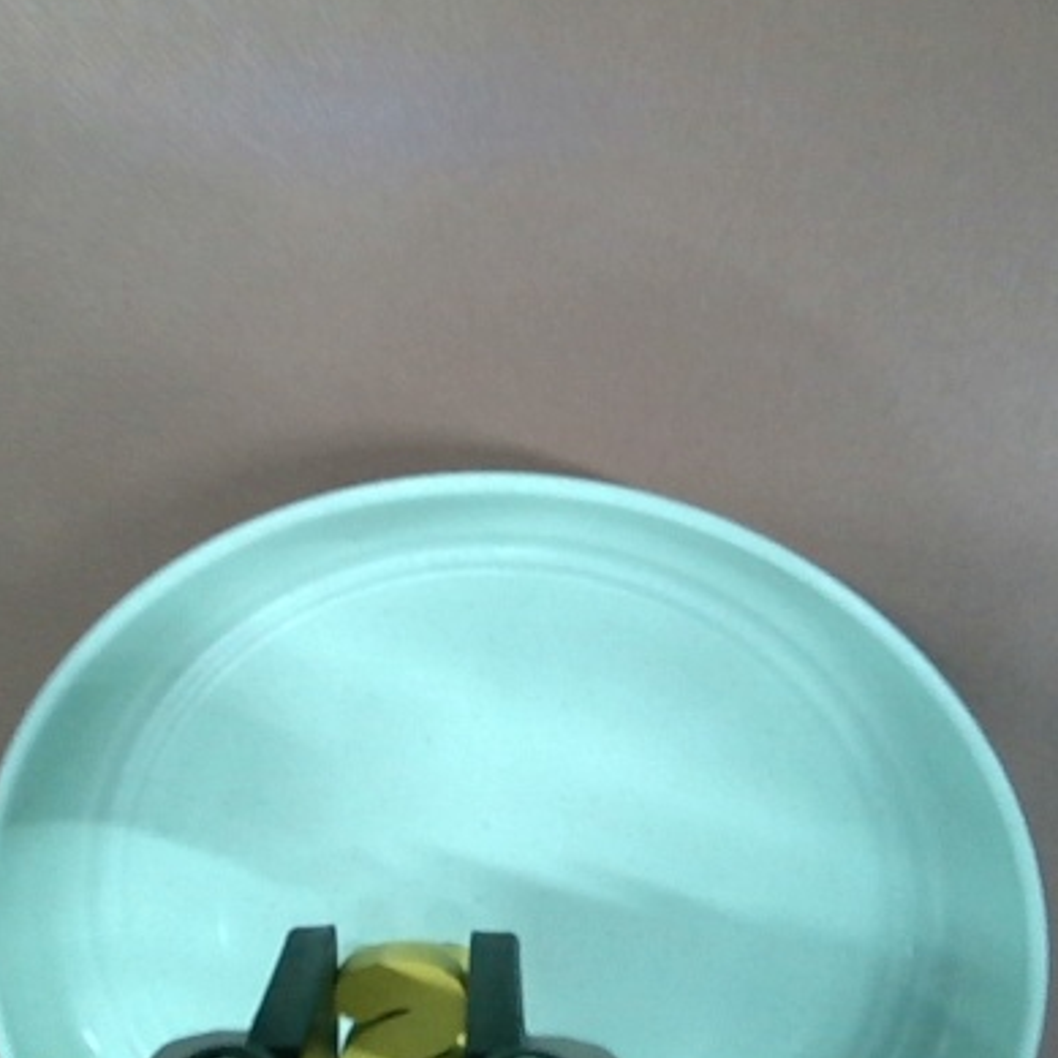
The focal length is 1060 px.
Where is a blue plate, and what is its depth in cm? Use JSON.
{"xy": [558, 711], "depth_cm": 20.2}
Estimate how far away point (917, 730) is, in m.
0.188
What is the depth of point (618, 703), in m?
0.200
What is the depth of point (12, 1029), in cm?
20.9
